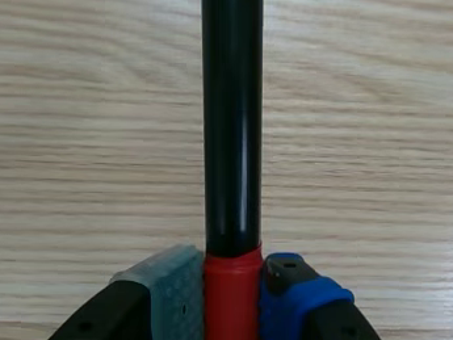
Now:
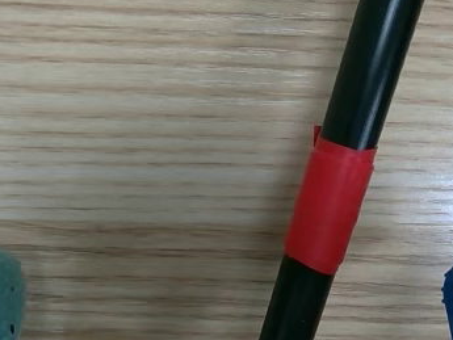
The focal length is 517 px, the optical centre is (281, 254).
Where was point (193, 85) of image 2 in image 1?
[164, 229]
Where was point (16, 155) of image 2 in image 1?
[38, 277]
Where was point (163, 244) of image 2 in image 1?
out of view
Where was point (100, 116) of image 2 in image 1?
[98, 250]
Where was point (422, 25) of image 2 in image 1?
[321, 187]
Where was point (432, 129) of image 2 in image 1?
[335, 255]
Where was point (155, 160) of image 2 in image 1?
hidden
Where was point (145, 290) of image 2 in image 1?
out of view
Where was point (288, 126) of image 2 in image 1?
hidden
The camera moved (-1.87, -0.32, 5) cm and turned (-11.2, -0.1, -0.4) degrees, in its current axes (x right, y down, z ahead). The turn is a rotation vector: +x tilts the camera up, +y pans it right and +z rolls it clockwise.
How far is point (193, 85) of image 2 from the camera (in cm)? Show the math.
In image 1: (164, 229)
Lens distortion: small
With the camera's turn undone = (164, 229) rotated by (11.2, 0.1, 0.4) degrees = (162, 125)
Parallax in y = 125 − 85 = 40 px
Pixels from centre = 125 − 254 = -129 px
Depth = (focal length × move down − pixels from centre × move ahead) ÷ parallax = (517 × (-0.32) − (-129) × 5) ÷ 40 = (-165.44 − (-645)) ÷ 40 = 479.56 ÷ 40 = 12.0 cm
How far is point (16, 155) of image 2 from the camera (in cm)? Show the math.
In image 1: (38, 277)
Lens distortion: small
With the camera's turn undone = (38, 277) rotated by (11.2, 0.1, 0.4) degrees = (37, 174)
Parallax in x = 37 − 16 = 21 px
Pixels from centre = 37 − 281 = -244 px
Depth = (focal length × move right − pixels from centre × move ahead) ÷ parallax = (517 × (-1.87) − (-244) × 5) ÷ 21 = (-966.79 − (-1220)) ÷ 21 = 253.21 ÷ 21 = 12.1 cm
